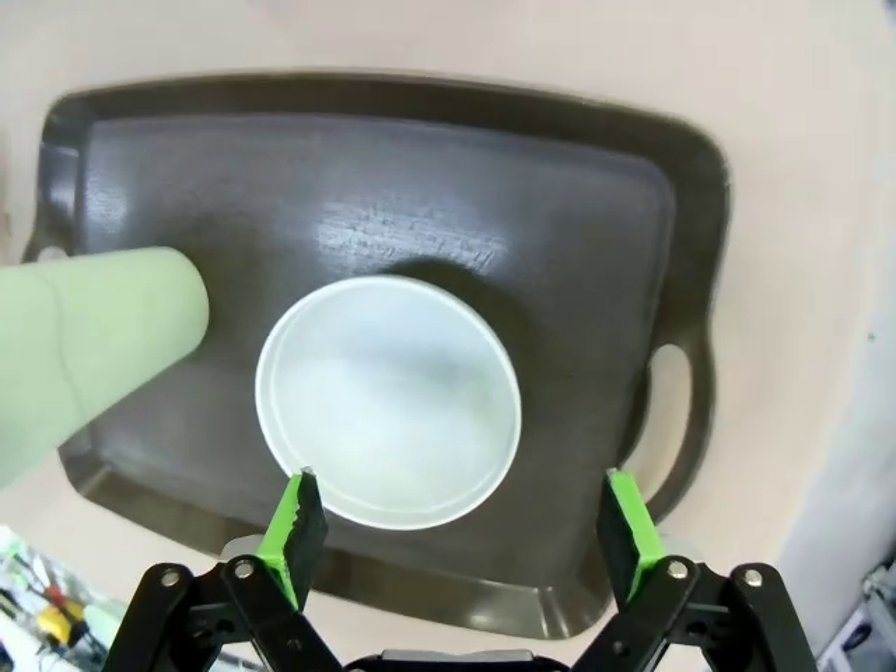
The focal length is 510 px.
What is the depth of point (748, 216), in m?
0.21
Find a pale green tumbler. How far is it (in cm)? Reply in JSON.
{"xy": [94, 325], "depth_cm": 17.2}
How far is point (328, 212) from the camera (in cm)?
23.7
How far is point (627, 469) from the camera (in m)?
0.25
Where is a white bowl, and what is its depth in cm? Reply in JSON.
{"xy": [387, 391], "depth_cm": 24.8}
